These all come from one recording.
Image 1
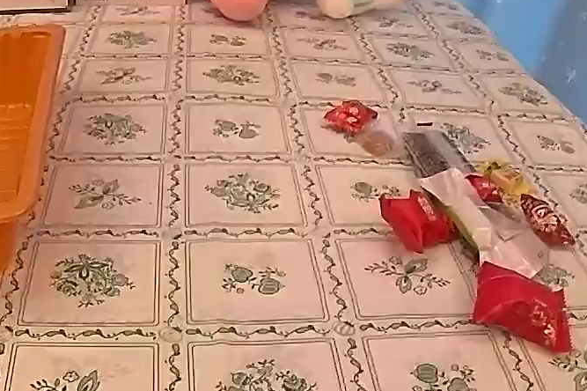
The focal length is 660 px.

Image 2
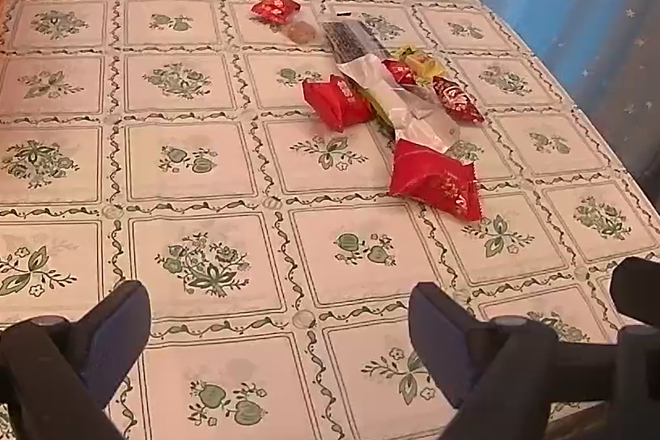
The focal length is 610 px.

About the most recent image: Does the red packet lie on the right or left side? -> Right.
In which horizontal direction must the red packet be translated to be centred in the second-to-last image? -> Left.
